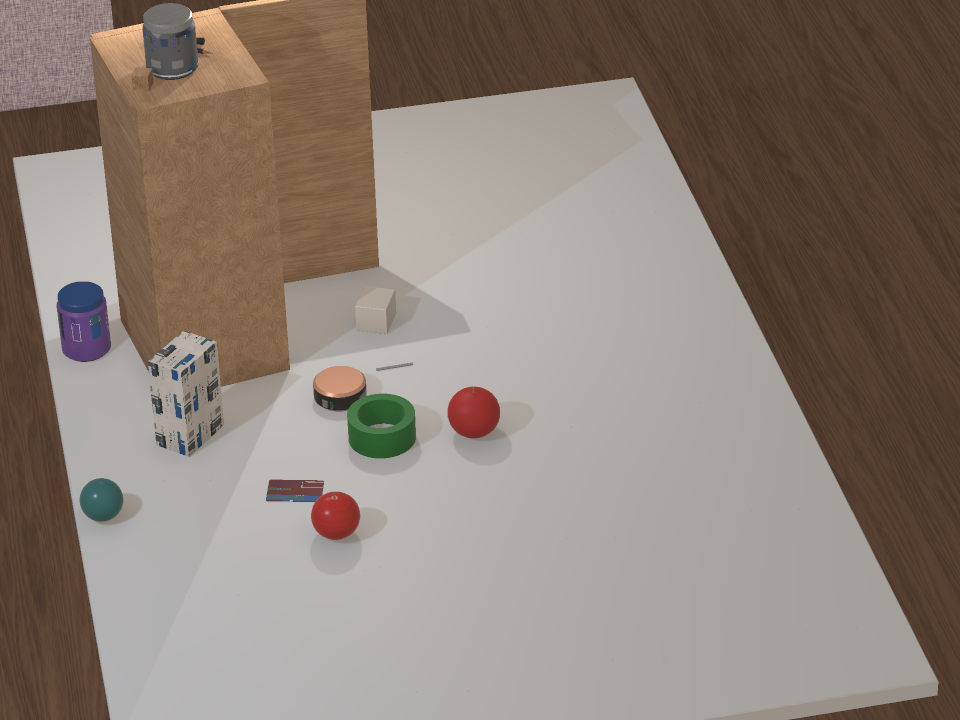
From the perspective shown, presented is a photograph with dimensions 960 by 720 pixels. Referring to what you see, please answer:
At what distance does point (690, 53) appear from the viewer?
7.216 meters

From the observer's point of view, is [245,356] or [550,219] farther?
[550,219]

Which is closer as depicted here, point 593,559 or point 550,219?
point 593,559

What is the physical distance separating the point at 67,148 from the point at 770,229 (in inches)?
61.96

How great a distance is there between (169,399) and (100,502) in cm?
21.8

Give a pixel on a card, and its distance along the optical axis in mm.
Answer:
(294, 490), 4849 mm

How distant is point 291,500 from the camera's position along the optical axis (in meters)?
4.829

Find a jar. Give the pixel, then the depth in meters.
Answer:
(83, 321), 5.091 meters

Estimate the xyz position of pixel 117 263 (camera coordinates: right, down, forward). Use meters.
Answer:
(-0.596, -0.159, 5.149)

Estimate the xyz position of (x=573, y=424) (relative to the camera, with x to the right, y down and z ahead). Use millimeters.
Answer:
(148, 102, 4973)

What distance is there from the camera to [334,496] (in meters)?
4.719

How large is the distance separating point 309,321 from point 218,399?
12.84 inches

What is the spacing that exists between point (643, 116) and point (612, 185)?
243 mm

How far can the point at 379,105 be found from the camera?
705.9 centimetres

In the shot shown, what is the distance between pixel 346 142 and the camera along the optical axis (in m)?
5.191

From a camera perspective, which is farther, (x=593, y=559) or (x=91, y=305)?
(x=91, y=305)

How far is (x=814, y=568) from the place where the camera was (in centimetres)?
466.7

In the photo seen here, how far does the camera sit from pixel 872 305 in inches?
250.68

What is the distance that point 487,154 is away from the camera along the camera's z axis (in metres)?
5.642
